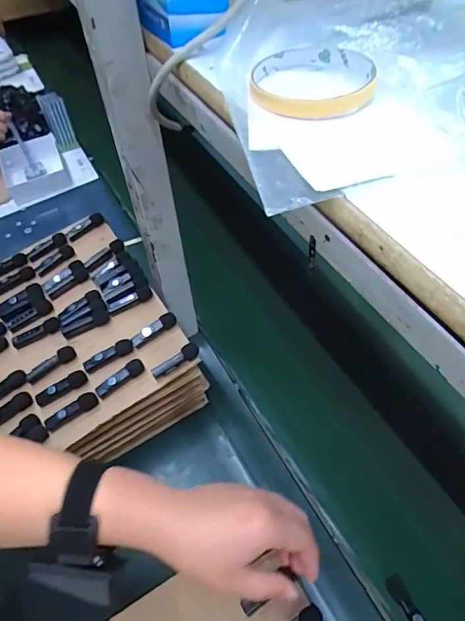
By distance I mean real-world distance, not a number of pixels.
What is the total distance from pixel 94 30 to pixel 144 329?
0.329 m

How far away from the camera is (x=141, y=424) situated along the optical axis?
1.911ft

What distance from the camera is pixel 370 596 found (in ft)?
1.646

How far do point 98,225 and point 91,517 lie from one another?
0.504 meters

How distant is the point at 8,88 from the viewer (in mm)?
1209

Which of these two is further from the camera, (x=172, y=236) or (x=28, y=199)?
(x=28, y=199)

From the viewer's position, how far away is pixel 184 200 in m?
0.907

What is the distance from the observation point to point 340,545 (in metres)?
0.539

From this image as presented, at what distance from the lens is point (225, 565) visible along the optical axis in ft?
1.047

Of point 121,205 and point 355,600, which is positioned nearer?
point 355,600

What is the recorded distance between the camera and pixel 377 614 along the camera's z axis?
486mm

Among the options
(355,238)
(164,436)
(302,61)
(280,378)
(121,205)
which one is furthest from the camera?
(121,205)

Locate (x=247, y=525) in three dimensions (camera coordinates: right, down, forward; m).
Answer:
(0.011, 0.156, 0.318)

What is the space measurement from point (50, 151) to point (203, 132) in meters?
0.833

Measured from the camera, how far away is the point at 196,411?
2.128ft

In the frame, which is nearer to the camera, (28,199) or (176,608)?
(176,608)

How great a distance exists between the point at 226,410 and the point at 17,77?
3.892 ft

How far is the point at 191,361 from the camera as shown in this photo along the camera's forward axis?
550mm

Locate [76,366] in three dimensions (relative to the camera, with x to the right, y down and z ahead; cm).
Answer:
(-20.3, 7.3, 57.1)

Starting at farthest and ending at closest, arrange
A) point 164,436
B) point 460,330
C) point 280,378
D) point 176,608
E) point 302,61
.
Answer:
point 280,378 → point 164,436 → point 176,608 → point 302,61 → point 460,330

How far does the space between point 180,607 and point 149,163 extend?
475 millimetres

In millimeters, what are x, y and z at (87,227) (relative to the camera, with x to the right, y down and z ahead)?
(-233, -133, 705)

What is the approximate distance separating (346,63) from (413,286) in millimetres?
191
